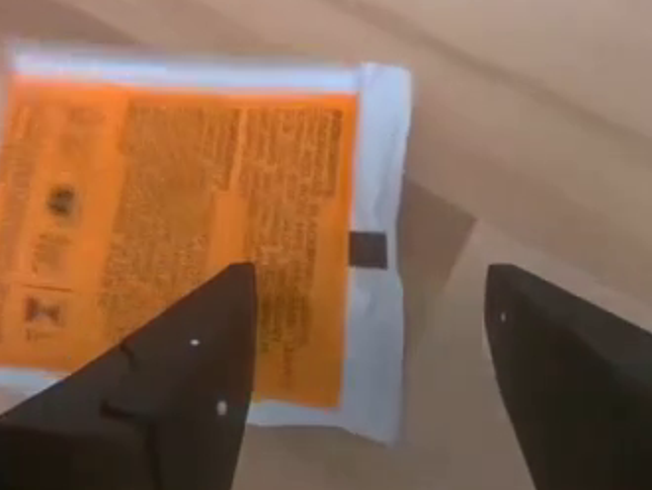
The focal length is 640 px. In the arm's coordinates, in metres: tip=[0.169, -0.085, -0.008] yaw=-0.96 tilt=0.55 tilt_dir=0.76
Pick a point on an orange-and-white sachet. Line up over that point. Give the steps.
Orange-and-white sachet: pixel (176, 245)
Going straight down, the gripper lands at: (381, 291)
Error right in the picture ≈ -0.038 m
Error up in the picture ≈ 0.008 m
Picture right, in the arm's axes = (cos(yaw), sin(yaw)) = (cos(-0.96), sin(-0.96)) = (0.574, -0.819)
Picture up, in the arm's axes = (-sin(yaw), cos(yaw)) = (0.819, 0.574)
Move = error right × picture right + error up × picture up = -0.038 × (0.574, -0.819) + 0.008 × (0.819, 0.574) = (-0.015, 0.036) m
Target = tip + move = (0.169, -0.085) + (-0.015, 0.036) = (0.154, -0.049) m
Length of the move = √((-0.015)² + 0.036²) = 0.039 m
Already lined up (within 0.02 m)? 0.039 ≥ 0.02, so no
